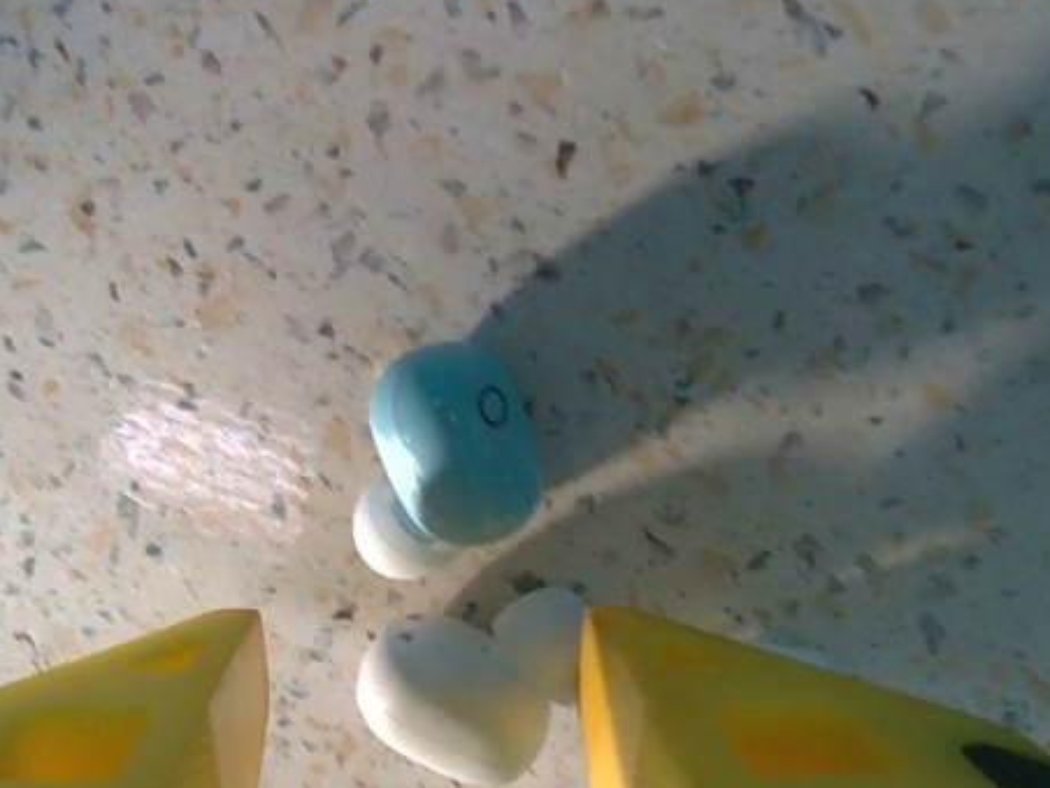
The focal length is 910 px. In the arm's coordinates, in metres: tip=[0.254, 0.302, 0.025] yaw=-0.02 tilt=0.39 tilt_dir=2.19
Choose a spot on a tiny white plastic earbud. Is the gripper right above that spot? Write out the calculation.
Tiny white plastic earbud: pixel (454, 700)
Where the gripper would land: (433, 634)
Offset right in the image: about 0.002 m
Offset up in the image: about -0.006 m
Image right, in the arm's axes = (cos(yaw), sin(yaw)) = (cos(-0.02), sin(-0.02)) = (1.000, -0.020)
Image up, in the arm's axes = (-sin(yaw), cos(yaw)) = (0.020, 1.000)
Move = offset right * image right + offset up * image up = 0.002 * (1.000, -0.020) + (-0.006) * (0.020, 1.000) = (0.002, -0.006) m
New position = tip + move = (0.254, 0.302) + (0.002, -0.006) = (0.256, 0.296) m
Length of the move = sqrt(0.002^2 + (-0.006)^2) = 0.006 m
Lined up (within 0.02 m)? 0.006 < 0.02, so yes
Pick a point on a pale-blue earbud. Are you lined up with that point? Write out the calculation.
Pale-blue earbud: pixel (458, 445)
Where the gripper would land: (433, 634)
Offset right in the image: about 0.004 m
Offset up in the image: about 0.023 m
Image right, in the arm's axes = (cos(yaw), sin(yaw)) = (cos(-0.02), sin(-0.02)) = (1.000, -0.020)
Image up, in the arm's axes = (-sin(yaw), cos(yaw)) = (0.020, 1.000)
Move = offset right * image right + offset up * image up = 0.004 * (1.000, -0.020) + 0.023 * (0.020, 1.000) = (0.004, 0.023) m
New position = tip + move = (0.254, 0.302) + (0.004, 0.023) = (0.258, 0.325) m
Length of the move = sqrt(0.004^2 + 0.023^2) = 0.023 m
Lined up (within 0.02 m)? 0.023 >= 0.02, so no
